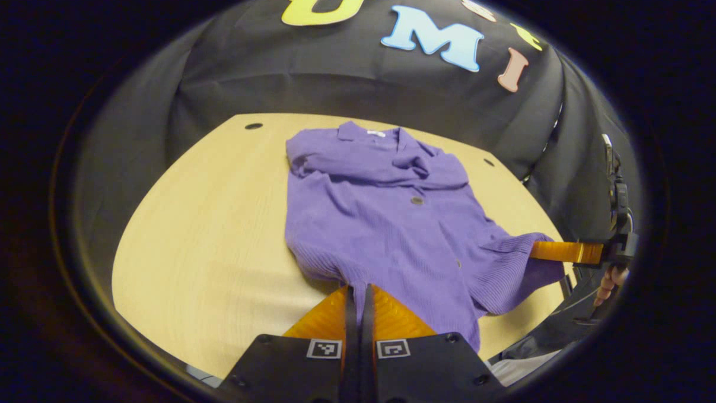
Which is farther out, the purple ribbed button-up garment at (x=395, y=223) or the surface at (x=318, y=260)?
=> The purple ribbed button-up garment at (x=395, y=223).
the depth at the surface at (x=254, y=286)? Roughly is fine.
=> 179 mm.
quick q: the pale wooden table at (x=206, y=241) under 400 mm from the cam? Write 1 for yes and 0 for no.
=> 1
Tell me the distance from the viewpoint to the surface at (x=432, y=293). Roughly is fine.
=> 205 mm.
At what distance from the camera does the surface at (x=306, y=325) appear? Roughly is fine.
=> 85 mm.
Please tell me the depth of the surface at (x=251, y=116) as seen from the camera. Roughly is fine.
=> 610 mm.
